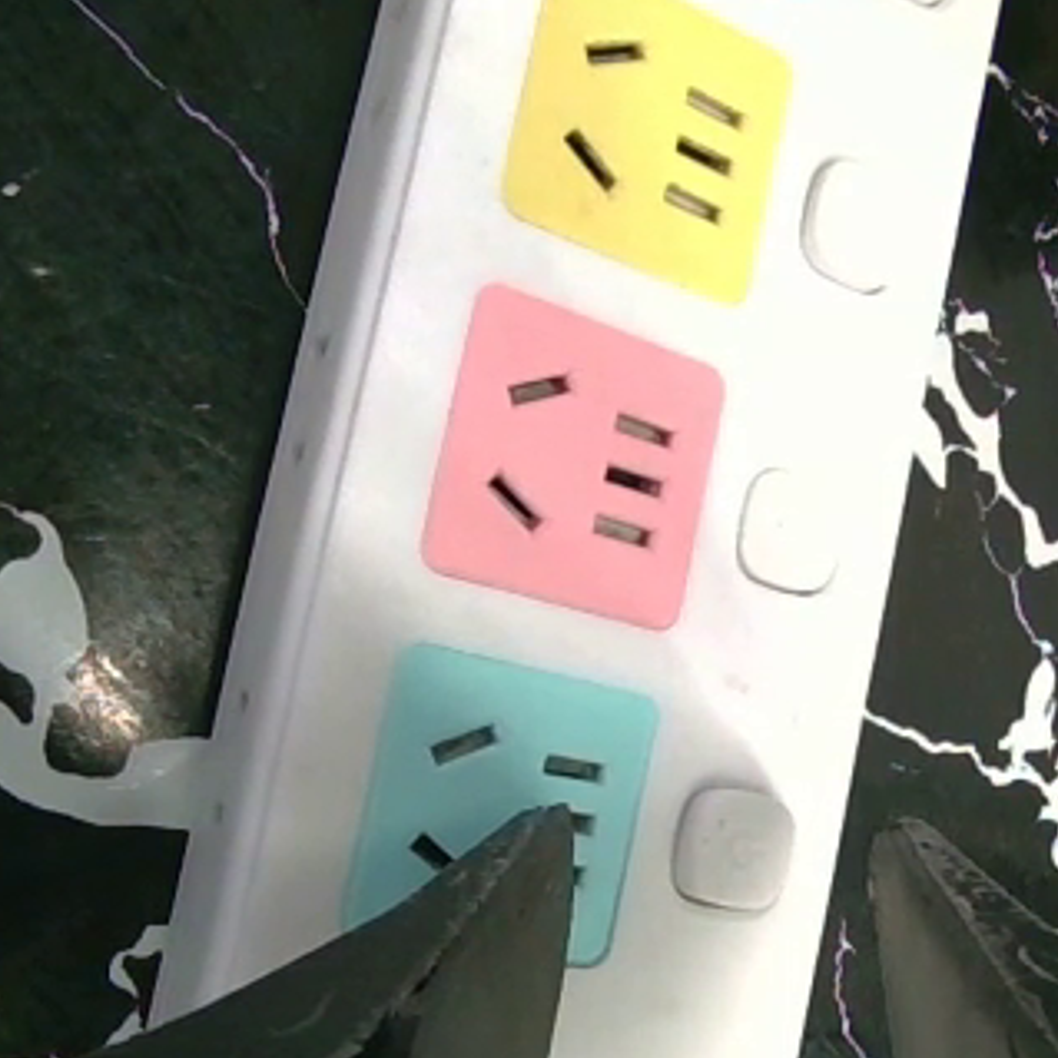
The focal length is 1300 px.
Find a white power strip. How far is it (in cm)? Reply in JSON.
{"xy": [611, 376], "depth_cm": 15.4}
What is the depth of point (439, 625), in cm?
14.5
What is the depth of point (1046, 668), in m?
0.235
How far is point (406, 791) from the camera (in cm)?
14.4
